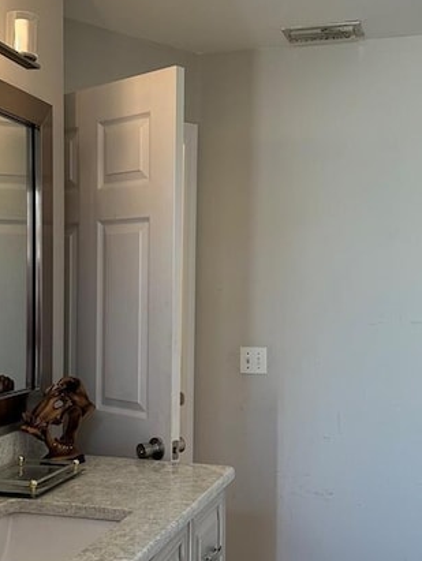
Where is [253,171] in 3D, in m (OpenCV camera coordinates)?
(0.18, -0.45, 3.38)

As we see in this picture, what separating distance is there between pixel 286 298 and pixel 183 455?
79 cm

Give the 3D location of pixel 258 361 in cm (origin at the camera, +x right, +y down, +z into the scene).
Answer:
(20, 34, 337)

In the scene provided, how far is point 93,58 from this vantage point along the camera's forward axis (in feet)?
10.5

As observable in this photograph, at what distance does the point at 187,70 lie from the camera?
348 cm

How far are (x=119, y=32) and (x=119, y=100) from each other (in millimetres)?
882

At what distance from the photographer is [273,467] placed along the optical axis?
3.34m

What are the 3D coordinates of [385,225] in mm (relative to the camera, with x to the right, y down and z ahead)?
(693, -215, 3228)

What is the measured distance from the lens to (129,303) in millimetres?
2457

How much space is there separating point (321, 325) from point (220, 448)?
0.68m

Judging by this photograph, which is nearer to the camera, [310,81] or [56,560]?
[56,560]

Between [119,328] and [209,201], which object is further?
[209,201]

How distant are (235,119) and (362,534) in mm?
1780

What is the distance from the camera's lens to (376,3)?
286 centimetres

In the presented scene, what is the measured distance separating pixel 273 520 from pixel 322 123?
1.65m

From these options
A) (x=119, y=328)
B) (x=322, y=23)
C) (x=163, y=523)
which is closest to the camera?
(x=163, y=523)

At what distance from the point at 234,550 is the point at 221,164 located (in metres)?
1.64

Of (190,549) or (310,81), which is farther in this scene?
(310,81)

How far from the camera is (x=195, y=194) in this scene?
11.3 ft

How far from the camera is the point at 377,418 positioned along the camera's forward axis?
127 inches

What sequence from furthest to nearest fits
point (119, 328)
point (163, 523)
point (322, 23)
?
1. point (322, 23)
2. point (119, 328)
3. point (163, 523)

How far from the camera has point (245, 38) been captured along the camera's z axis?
10.7 feet

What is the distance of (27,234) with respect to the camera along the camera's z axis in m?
2.36
